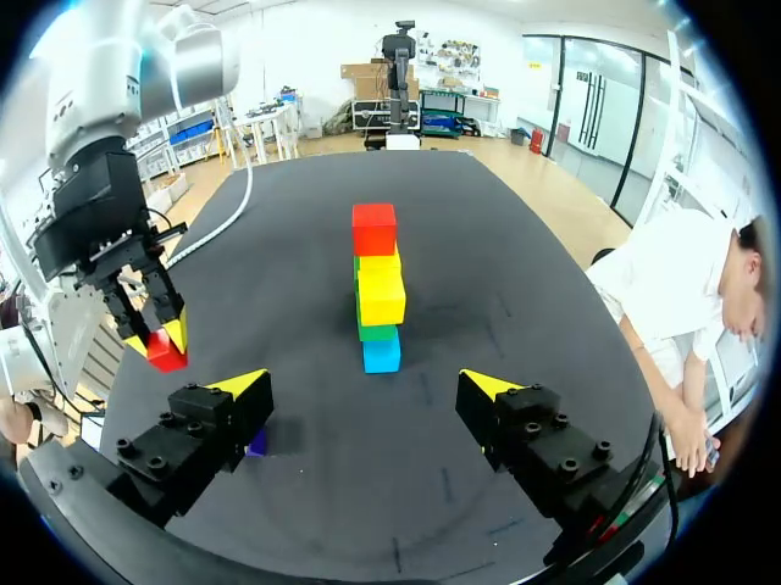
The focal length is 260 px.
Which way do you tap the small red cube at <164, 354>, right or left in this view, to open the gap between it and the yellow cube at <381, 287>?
Left.
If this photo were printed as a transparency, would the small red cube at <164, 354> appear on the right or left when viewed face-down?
Right.
